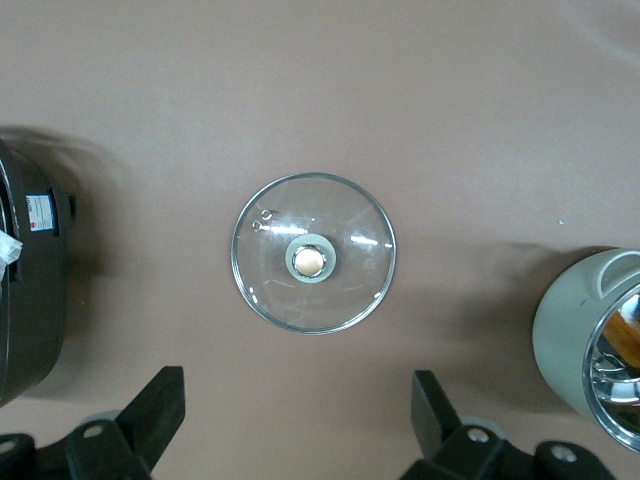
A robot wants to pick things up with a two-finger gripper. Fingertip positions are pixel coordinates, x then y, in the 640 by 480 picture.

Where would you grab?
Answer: [[280, 247], [341, 266]]

